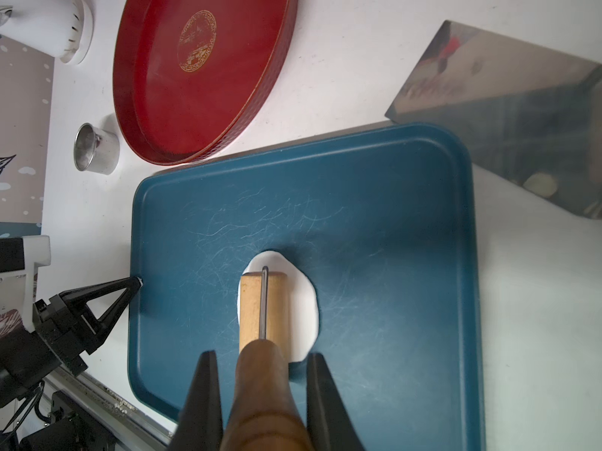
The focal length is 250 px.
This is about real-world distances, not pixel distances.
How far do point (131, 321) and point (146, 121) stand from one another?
0.263m

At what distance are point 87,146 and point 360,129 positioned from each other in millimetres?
420

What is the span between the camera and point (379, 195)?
0.659 ft

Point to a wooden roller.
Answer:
(253, 308)

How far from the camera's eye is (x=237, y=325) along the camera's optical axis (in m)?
0.253

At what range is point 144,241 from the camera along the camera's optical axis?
33.3cm

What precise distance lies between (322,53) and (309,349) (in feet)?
0.806

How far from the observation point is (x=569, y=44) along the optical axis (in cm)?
16.1

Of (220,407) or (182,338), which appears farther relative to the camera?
(182,338)

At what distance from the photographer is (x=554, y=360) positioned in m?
0.158

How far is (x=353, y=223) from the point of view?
208 millimetres

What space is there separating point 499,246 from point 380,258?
0.072 m

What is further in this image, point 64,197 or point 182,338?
point 64,197

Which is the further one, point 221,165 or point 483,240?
point 221,165

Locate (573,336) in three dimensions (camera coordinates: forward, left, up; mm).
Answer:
(155, -153, -59)

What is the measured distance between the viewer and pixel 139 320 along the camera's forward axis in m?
0.331

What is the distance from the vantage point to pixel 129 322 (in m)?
0.326

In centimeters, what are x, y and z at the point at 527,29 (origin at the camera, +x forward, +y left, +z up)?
(16.9, -14.2, 11.6)

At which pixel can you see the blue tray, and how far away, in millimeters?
[390, 254], 195 millimeters
